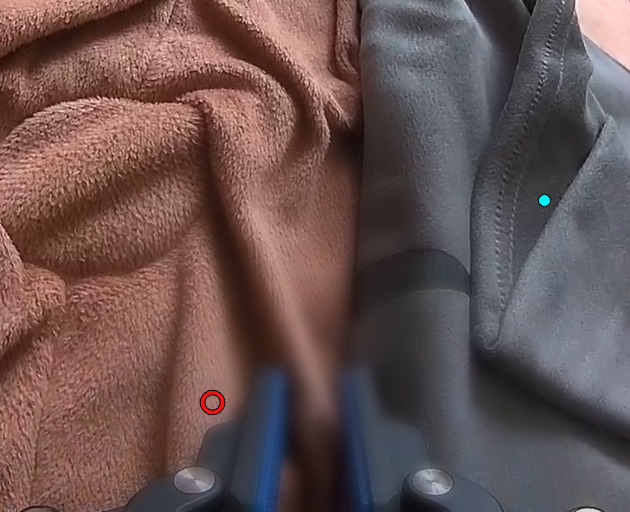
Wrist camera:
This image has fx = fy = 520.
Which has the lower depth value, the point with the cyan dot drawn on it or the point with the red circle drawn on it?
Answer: point with the red circle drawn on it
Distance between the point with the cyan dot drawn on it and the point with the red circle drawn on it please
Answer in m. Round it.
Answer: 0.12
